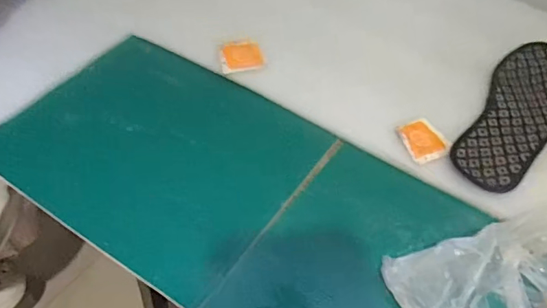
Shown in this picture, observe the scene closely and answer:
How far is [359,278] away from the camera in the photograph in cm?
37.4

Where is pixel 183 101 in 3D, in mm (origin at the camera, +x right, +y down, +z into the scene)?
(-91, -53, 485)

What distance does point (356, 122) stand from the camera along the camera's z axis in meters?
0.484

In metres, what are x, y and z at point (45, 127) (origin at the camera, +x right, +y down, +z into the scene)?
(-0.208, -0.024, 0.441)

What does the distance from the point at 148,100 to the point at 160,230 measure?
0.154 m

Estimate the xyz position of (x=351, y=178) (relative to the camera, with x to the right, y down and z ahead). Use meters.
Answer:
(0.072, 0.023, 0.446)

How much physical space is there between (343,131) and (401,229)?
0.381 feet

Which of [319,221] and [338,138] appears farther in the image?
[338,138]

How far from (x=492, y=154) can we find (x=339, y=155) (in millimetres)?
146

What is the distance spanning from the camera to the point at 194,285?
1.165 ft

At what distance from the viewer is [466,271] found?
0.368m

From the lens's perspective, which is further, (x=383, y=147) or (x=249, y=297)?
(x=383, y=147)

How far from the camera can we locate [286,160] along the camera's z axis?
454 mm

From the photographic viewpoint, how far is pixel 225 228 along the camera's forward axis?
15.49 inches

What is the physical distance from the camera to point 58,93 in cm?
48.1

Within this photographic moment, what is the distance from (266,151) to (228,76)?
0.331ft

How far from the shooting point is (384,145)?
46.8cm

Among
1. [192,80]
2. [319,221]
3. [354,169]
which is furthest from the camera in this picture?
[192,80]

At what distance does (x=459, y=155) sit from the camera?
18.03 inches

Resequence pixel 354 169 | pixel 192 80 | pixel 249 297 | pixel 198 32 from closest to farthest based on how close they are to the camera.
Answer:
pixel 249 297 < pixel 354 169 < pixel 192 80 < pixel 198 32

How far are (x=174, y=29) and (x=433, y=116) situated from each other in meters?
0.306

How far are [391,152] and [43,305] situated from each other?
2.973 feet

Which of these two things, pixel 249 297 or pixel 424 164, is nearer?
pixel 249 297
